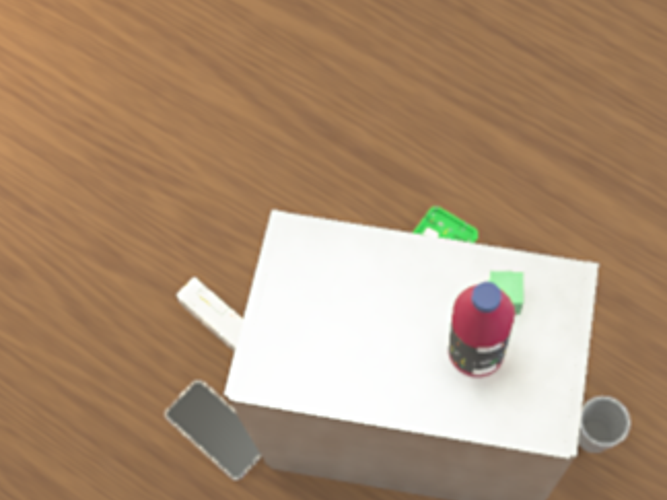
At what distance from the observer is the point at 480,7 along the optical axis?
1904 mm

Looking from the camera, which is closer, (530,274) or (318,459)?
(530,274)

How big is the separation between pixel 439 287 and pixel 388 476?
0.349m

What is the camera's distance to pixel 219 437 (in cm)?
161.5

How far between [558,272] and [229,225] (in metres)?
0.668

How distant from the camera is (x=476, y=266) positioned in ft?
4.201

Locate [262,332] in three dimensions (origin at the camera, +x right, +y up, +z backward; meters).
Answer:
(-0.084, -0.098, -1.266)

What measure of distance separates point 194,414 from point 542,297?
24.59 inches

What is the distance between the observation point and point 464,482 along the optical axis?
4.666 feet

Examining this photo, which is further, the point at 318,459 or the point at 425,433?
the point at 318,459

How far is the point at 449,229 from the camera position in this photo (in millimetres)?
1731

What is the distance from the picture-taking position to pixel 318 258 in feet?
4.261

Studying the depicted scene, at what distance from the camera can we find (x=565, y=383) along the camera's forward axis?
1.215 meters

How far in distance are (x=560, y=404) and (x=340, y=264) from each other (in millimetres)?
314

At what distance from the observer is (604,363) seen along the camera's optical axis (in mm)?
1626

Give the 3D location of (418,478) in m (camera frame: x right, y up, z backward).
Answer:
(0.118, -0.316, -1.455)
